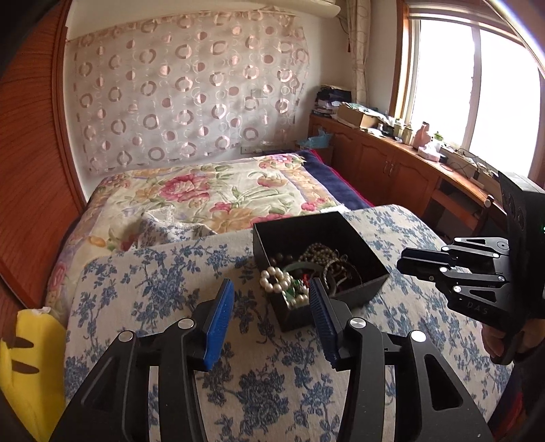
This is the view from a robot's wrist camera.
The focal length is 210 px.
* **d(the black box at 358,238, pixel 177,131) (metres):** 1.93
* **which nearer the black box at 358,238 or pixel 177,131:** black box at 358,238
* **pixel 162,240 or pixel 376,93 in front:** pixel 162,240
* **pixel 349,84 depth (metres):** 1.70
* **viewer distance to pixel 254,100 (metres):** 1.71
